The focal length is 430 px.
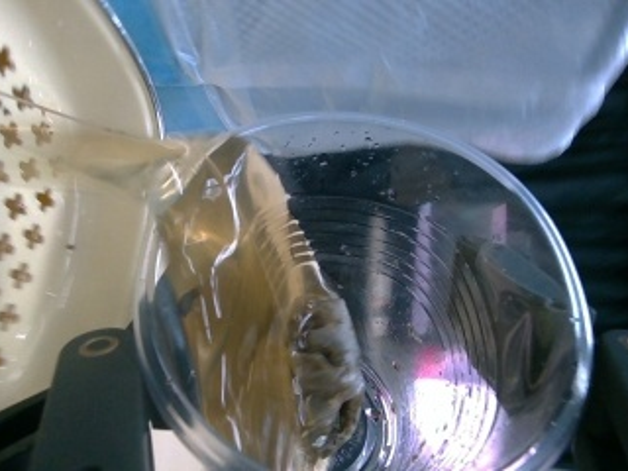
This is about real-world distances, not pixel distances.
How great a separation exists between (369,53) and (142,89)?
76mm

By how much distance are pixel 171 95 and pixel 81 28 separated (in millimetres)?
40

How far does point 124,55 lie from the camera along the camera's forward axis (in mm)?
132

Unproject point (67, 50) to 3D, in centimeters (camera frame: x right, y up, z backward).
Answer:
(-7.5, 5.6, -12.6)

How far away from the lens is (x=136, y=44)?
0.453ft

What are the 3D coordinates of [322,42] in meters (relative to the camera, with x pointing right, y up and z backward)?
(0.003, 0.059, -0.130)

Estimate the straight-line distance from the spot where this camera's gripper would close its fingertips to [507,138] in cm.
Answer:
8.5

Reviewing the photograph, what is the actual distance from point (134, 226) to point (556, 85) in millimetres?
141

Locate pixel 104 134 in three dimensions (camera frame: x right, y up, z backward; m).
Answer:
(-0.072, 0.035, -0.144)

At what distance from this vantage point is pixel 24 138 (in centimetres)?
12.4

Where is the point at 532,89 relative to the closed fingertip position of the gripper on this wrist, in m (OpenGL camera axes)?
(0.059, 0.052, -0.016)

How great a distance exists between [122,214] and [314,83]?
8.0cm

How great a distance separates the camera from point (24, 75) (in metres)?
0.123

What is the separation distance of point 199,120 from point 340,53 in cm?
6.9

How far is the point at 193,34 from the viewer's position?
13.5 cm

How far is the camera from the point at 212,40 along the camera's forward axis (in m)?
0.136

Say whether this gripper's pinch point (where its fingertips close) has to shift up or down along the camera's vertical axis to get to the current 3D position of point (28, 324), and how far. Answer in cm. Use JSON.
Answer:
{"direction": "down", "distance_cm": 1.9}

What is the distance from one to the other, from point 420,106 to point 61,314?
0.137m

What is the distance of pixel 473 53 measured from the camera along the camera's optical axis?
124mm

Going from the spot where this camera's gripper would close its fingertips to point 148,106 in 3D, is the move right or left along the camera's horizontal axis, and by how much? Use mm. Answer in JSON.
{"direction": "left", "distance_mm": 63}

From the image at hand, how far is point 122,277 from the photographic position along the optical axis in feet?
0.464

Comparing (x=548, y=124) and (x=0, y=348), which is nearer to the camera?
(x=0, y=348)

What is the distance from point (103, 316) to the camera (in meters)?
0.136

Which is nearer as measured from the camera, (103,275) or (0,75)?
(0,75)
